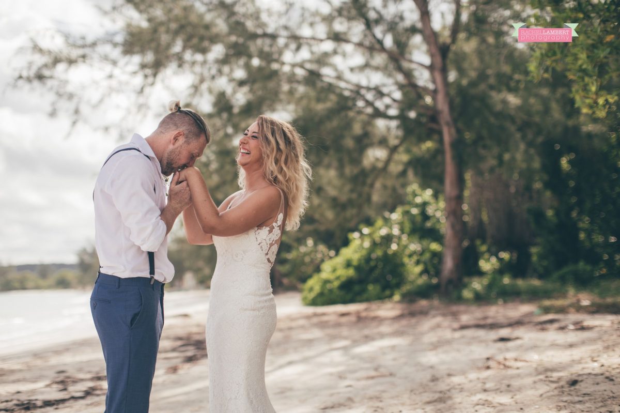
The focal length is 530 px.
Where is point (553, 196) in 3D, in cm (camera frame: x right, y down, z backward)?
(601, -25, -1319)

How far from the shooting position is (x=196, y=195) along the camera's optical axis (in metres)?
2.92

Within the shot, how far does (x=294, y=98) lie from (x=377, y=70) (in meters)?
2.12

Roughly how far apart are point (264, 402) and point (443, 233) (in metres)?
13.1

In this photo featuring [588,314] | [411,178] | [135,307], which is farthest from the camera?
[411,178]

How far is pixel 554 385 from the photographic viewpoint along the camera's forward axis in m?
4.57

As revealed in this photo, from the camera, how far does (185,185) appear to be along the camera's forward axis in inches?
115

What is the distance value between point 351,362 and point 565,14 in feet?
14.7

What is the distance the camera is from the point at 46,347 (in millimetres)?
8836

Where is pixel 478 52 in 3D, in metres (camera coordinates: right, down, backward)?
(3.75, -3.42, -11.92)

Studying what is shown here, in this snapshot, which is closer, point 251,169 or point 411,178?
point 251,169

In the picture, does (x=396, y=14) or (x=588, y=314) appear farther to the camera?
(x=396, y=14)

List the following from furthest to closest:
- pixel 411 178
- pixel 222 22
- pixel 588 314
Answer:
pixel 411 178 > pixel 222 22 > pixel 588 314

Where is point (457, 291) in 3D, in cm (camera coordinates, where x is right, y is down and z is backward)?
(344, 198, -1248)

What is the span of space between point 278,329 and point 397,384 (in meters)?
5.00

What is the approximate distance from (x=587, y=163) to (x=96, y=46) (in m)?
11.0

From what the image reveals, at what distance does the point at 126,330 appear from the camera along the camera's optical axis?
2.61m

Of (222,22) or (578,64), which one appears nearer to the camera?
(578,64)

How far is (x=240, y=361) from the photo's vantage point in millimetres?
3133

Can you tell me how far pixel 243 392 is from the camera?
312 cm

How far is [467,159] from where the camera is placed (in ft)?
39.8

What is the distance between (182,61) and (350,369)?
7.75m

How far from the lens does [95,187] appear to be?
9.02ft
